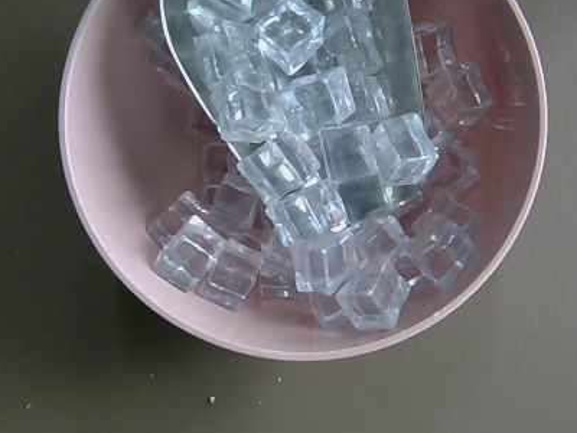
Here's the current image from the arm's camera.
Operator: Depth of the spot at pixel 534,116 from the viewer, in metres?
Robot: Roughly 0.269 metres.
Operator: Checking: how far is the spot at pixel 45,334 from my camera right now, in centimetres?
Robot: Roughly 36.8 centimetres.
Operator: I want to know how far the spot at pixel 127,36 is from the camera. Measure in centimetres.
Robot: Roughly 30.7 centimetres.
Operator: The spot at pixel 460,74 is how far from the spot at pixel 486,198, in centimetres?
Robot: Roughly 6.1 centimetres.
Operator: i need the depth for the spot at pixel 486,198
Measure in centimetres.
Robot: Roughly 30.0 centimetres.
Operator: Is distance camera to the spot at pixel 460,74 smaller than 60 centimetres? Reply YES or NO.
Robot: YES.
